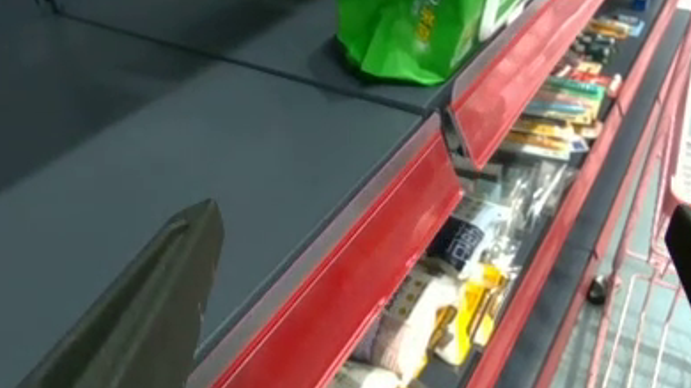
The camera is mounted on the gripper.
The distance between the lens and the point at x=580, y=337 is 125 cm.
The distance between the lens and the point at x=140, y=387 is 9 cm.
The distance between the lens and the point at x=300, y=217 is 25 cm.
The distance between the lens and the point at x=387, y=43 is 32 cm.
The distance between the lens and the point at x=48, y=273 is 25 cm.
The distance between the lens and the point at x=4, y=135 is 34 cm.
